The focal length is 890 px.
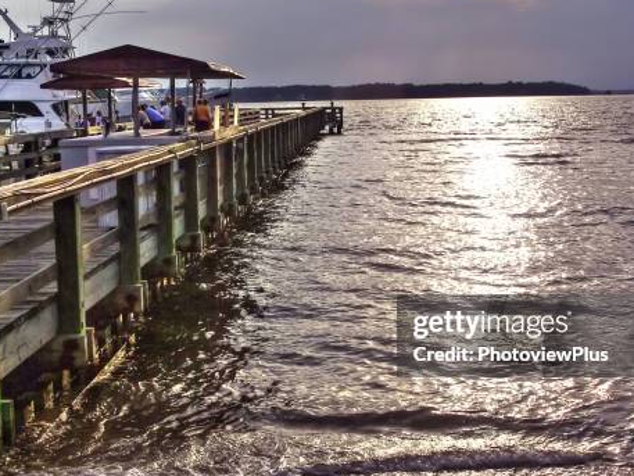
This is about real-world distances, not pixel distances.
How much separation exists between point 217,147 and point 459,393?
359 inches

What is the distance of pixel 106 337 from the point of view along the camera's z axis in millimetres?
8875

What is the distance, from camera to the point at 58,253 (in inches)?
289

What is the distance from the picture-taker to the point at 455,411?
741 centimetres

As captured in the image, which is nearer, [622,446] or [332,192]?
[622,446]

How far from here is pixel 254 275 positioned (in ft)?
45.8

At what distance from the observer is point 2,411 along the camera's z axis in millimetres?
5934

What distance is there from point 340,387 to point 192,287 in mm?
4999

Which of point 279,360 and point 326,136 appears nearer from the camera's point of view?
point 279,360

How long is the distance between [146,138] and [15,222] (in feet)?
15.7

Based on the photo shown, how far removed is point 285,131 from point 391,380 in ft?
95.4

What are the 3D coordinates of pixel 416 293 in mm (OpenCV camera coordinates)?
(1400, 778, 12487)

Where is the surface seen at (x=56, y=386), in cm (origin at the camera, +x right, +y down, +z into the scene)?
(-216, 123, 740)

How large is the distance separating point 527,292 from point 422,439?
20.5ft

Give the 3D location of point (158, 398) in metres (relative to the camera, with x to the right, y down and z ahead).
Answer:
(-1.36, 1.39, 7.68)

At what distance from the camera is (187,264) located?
45.8ft

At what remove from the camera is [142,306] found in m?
9.72

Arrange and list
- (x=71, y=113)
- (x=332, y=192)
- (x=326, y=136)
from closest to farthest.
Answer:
1. (x=332, y=192)
2. (x=71, y=113)
3. (x=326, y=136)

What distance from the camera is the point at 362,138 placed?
228 ft

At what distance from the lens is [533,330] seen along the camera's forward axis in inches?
403

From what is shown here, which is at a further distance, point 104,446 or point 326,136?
point 326,136

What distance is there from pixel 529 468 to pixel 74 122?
30.2m

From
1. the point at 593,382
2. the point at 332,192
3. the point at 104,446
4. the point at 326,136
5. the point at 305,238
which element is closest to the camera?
the point at 104,446
